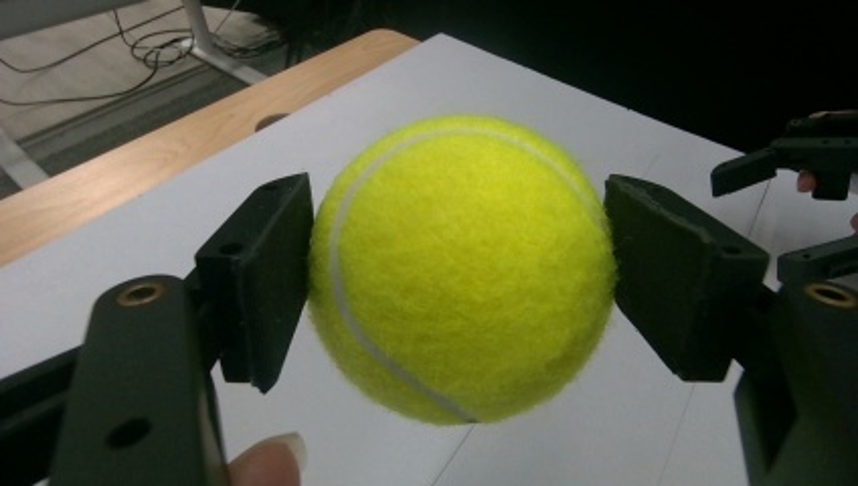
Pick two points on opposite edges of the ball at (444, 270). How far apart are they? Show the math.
Actual size: about 6.7 cm
Opposite edges: (312, 270), (614, 270)
Size in pixels = 614 - 312 = 302 px
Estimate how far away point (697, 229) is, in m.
0.08
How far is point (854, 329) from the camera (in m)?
0.06
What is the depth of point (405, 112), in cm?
44.0
